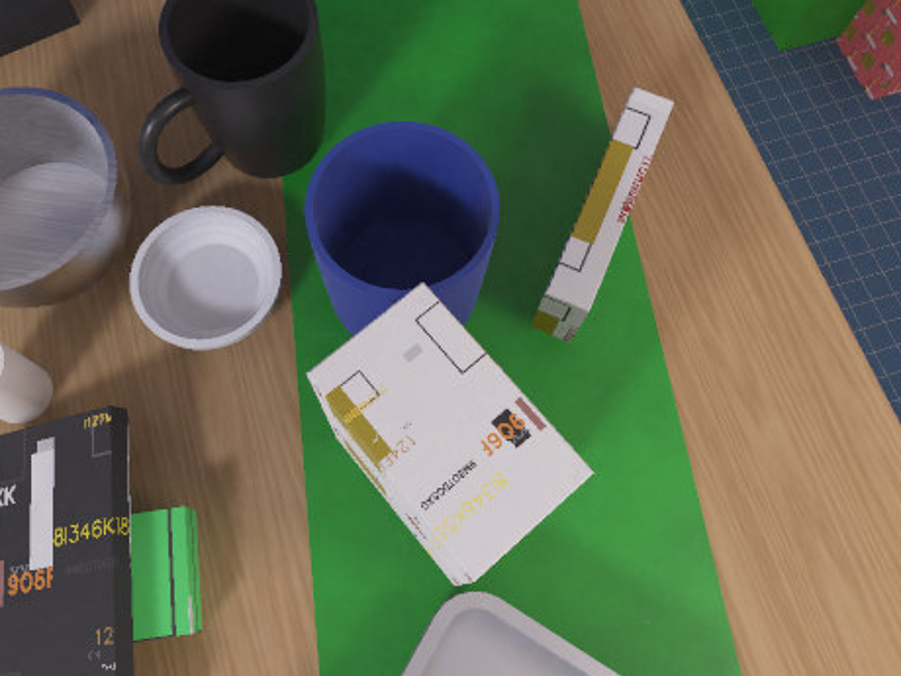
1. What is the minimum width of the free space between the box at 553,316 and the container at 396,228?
31 mm
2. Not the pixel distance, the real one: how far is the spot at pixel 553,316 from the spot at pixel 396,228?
108 mm
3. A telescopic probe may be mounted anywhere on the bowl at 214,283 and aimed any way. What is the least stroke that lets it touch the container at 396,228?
24 mm
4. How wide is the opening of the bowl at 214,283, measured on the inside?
75 mm
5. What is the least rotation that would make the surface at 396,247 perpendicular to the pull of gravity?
0°
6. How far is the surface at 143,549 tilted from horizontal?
0°
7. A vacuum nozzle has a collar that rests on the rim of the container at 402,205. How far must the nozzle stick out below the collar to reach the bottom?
99 mm
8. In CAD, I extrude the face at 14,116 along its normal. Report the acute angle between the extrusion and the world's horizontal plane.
6°
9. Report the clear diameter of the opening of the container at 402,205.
83 mm
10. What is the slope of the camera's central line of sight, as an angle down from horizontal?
73°
